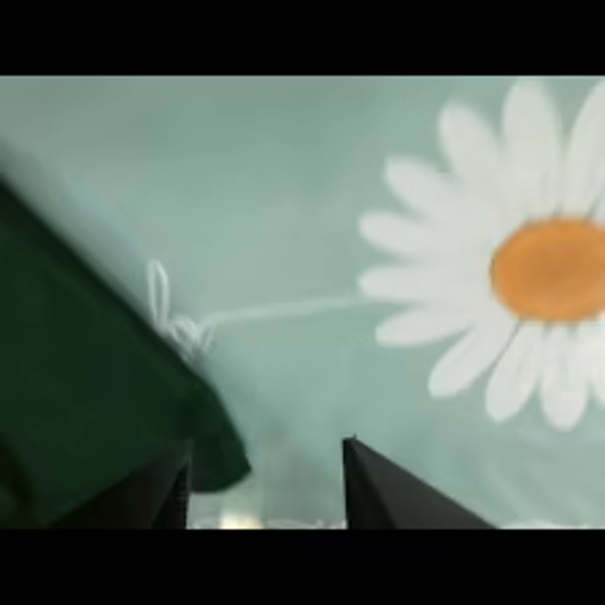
**Question:** Is point 546,501 at less than 50 cm from the camera? Return JSON.
**Answer:** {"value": true}

**Question:** So how far away from us is point 228,247 in this picture? Report lengths in cm. Return JSON.
**Answer:** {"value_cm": 24}

**Question:** In this picture, how far from the camera is point 463,344? Report lengths in cm. Return JSON.
**Answer:** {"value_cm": 23}

**Question:** So how far is point 546,501 from point 276,95? Report lengths in cm. Return JSON.
**Answer:** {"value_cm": 20}

**Question:** Which of point 93,241 and point 214,106 is the camera farther from? Return JSON.
**Answer:** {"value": "point 93,241"}

**Question:** Range to point 276,95? Report lengths in cm. Return JSON.
**Answer:** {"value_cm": 20}

**Question:** Give the depth of point 438,98 relative to the camera. Report lengths in cm. Return JSON.
**Answer:** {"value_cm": 19}

